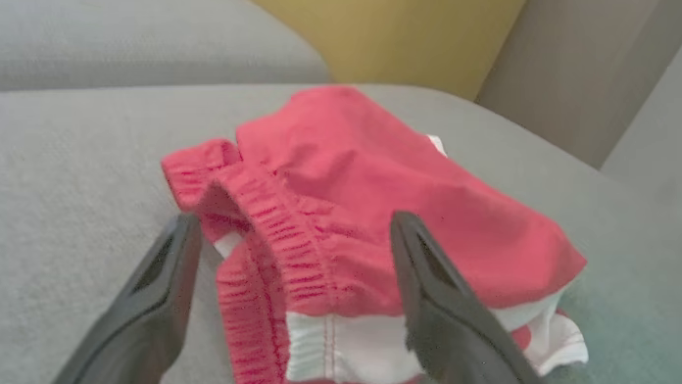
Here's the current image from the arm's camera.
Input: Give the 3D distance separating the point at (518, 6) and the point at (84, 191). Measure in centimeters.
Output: 81.2 cm
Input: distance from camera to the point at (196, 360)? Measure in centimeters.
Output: 17.2 cm
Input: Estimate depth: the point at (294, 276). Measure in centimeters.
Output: 14.8 cm
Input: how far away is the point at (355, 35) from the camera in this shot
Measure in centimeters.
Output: 74.7 cm
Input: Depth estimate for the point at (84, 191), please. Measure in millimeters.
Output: 226 mm
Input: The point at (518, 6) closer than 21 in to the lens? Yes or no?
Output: no
